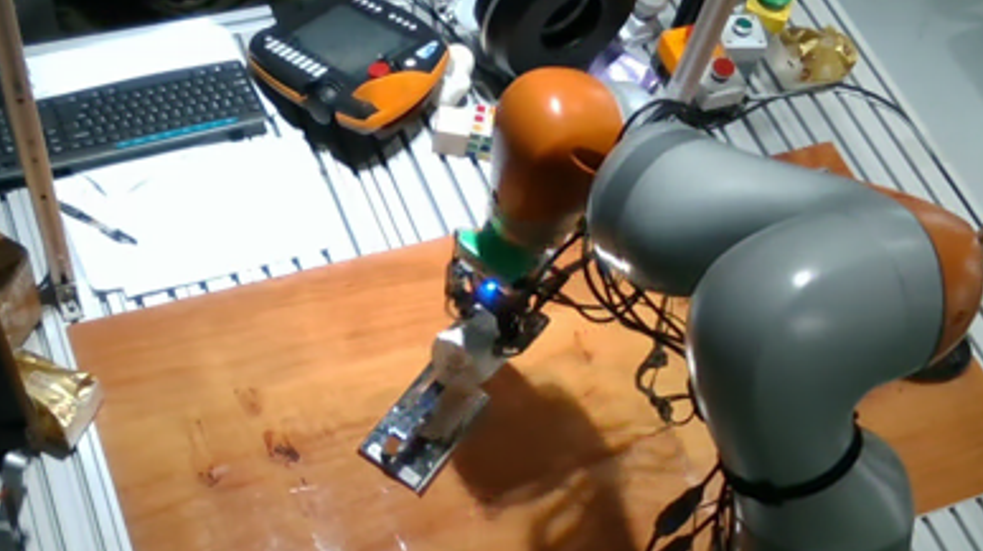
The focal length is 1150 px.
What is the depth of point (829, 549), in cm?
86.9
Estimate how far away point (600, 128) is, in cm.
107.5
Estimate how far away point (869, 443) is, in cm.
84.8
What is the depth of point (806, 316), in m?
0.763
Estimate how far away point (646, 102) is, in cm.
112.0
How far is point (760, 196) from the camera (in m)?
0.890
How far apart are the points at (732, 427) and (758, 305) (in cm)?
9.7
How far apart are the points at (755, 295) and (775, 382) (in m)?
0.060
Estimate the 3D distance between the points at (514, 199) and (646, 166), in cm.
22.9
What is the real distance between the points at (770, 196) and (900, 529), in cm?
27.2
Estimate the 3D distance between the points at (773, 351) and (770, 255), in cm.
7.1
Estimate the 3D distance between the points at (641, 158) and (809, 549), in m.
0.343
